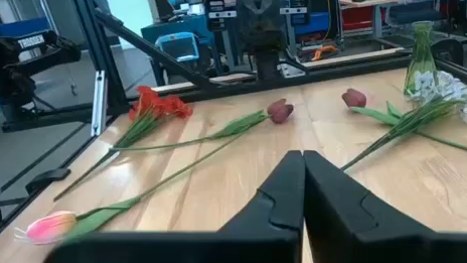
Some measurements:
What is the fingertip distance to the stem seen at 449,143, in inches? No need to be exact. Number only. 15
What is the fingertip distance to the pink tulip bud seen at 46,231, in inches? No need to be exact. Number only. 14
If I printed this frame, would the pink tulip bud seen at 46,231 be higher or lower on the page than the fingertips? lower
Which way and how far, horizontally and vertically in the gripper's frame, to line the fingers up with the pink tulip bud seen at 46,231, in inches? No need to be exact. 10 to the left / 7 down
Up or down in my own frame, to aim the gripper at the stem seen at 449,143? down
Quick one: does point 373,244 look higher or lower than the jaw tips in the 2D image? lower
